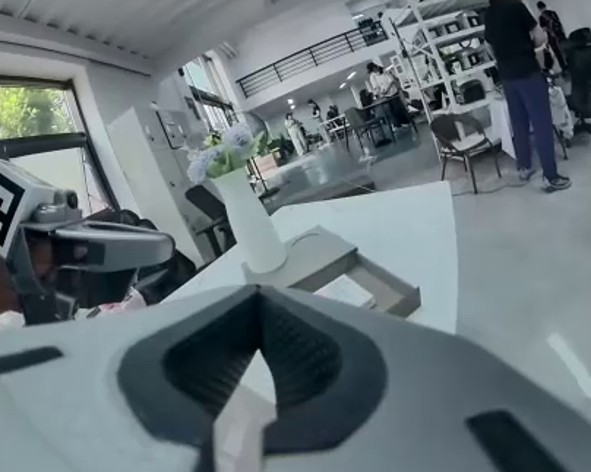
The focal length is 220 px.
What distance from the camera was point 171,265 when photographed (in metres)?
1.369

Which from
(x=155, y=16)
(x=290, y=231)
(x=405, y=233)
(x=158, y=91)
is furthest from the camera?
(x=158, y=91)

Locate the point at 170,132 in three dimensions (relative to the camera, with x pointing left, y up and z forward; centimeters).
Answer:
(124.5, 99.0, 180.6)

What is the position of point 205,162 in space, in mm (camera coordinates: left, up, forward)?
(173, 136, 385)

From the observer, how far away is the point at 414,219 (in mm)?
550

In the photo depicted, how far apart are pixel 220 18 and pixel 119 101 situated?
1.628m

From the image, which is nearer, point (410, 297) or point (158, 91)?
point (410, 297)

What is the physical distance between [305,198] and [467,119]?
201.6 centimetres

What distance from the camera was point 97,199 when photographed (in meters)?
1.694

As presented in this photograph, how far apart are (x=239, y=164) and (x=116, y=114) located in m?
2.280

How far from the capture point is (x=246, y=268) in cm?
55.6

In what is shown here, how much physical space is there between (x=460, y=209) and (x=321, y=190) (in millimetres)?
1574

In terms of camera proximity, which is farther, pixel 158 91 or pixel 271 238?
pixel 158 91

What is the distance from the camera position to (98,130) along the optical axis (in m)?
1.432

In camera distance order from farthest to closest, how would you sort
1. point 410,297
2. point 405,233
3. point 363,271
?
point 405,233 > point 363,271 > point 410,297

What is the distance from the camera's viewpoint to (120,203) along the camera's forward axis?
177.4 cm

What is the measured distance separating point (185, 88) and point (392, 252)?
13.905 ft

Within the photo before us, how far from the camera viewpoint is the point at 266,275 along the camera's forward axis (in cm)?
49.4

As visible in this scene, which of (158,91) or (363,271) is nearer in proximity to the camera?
(363,271)

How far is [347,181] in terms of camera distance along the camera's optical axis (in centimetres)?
266.4

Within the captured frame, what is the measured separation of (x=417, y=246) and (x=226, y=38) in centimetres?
302.8

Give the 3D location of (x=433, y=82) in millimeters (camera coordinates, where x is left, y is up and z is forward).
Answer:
(-1705, 1676, 2003)

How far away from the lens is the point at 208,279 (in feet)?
2.205
